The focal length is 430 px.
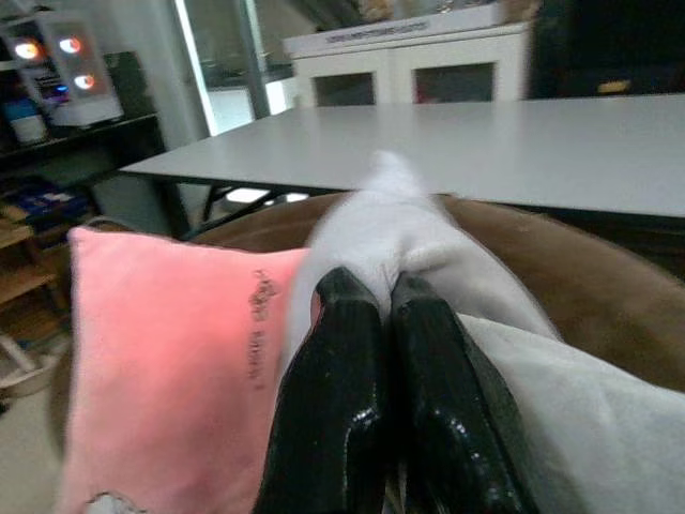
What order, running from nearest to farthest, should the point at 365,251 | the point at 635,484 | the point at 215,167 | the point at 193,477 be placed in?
the point at 635,484 → the point at 365,251 → the point at 193,477 → the point at 215,167

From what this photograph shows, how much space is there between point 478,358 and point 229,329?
0.434m

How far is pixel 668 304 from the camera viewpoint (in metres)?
0.370

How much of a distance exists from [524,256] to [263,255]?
28.9cm

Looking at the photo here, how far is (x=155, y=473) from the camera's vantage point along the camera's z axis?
450mm

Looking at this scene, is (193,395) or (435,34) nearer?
(193,395)

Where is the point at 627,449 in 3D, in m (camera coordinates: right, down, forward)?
(0.043, 0.029, 0.065)

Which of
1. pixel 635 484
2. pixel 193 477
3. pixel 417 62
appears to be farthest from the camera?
pixel 417 62

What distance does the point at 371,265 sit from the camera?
9.5 centimetres

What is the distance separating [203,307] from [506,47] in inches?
38.06

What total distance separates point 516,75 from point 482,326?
113.7 cm

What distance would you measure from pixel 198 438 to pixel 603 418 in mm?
468

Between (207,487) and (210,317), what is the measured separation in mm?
185

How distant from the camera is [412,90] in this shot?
3.929 feet

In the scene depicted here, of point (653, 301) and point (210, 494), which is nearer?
point (653, 301)

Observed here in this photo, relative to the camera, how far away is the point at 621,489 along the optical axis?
0.213 feet

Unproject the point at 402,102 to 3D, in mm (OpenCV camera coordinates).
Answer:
(169, -431, 1230)

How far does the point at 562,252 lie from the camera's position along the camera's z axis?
436 mm

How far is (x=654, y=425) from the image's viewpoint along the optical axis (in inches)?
2.61

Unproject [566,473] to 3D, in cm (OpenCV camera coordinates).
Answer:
(3.4, 3.4, 6.6)

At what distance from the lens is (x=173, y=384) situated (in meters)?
0.452

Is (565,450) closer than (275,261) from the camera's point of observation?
Yes

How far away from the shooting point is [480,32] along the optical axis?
41.46 inches
